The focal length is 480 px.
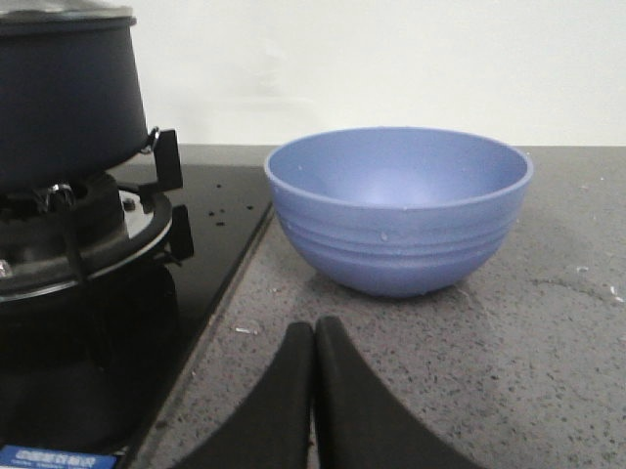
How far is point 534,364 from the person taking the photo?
226 millimetres

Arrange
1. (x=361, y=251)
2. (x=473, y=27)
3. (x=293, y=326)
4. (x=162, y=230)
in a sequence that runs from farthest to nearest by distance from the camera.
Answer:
(x=473, y=27), (x=162, y=230), (x=361, y=251), (x=293, y=326)

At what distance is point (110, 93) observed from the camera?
285 millimetres

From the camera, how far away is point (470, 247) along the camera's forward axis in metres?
0.229

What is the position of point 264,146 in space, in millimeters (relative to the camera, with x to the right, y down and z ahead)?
(-64, -96, 583)

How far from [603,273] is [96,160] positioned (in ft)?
1.029

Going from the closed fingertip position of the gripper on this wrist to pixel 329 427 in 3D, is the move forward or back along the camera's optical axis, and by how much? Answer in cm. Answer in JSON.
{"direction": "back", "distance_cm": 3.5}

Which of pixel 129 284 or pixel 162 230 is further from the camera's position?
pixel 162 230

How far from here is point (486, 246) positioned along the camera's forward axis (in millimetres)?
236

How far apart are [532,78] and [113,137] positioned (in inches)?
18.45

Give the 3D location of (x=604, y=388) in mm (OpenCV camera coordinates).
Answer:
(126, 72, 211)

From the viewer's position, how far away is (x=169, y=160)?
1.282ft

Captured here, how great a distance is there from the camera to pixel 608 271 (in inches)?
11.71

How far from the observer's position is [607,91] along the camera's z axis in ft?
1.838

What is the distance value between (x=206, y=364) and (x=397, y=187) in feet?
0.622

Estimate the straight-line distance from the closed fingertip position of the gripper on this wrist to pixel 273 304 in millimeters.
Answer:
162

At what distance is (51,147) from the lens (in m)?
0.263

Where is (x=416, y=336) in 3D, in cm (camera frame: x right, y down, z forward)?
(5.1, 5.8, 24.6)

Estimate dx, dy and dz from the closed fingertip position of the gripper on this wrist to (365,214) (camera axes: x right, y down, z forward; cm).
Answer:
(2.1, -3.6, 9.9)

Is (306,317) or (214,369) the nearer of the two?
(214,369)

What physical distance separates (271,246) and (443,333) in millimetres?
143

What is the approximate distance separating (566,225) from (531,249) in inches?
2.18

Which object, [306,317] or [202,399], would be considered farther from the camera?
[306,317]

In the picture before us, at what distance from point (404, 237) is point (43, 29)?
206 mm

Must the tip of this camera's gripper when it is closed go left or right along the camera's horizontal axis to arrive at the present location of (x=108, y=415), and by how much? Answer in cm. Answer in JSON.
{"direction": "left", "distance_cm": 8.6}

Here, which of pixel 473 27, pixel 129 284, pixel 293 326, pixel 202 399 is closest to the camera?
pixel 293 326

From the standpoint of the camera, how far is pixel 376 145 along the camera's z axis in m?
0.345
